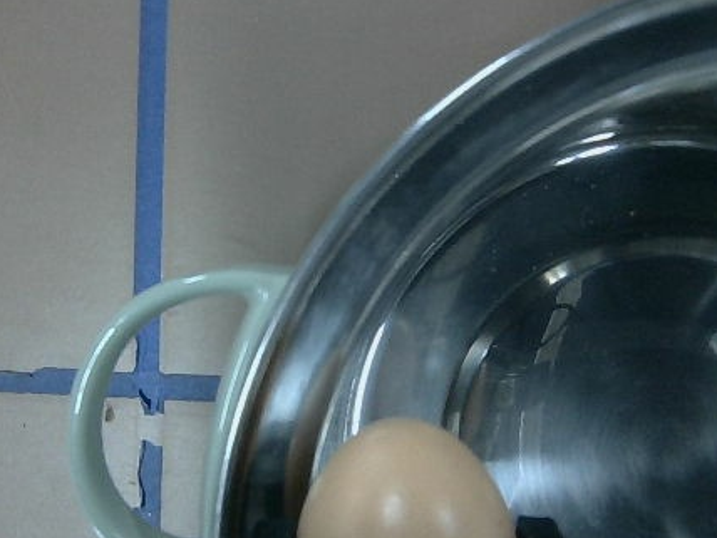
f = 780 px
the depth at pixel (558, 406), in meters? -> 0.245 meters
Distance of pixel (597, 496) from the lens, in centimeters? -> 24.5 centimeters
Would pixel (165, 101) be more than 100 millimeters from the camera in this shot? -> yes
